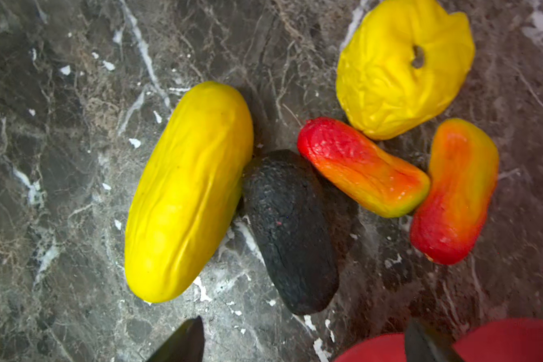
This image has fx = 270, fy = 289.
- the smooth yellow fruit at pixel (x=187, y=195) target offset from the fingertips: Left 6 centimetres, up 1 centimetre, forward 6 centimetres
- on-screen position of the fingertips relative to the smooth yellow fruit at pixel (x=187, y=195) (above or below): Below
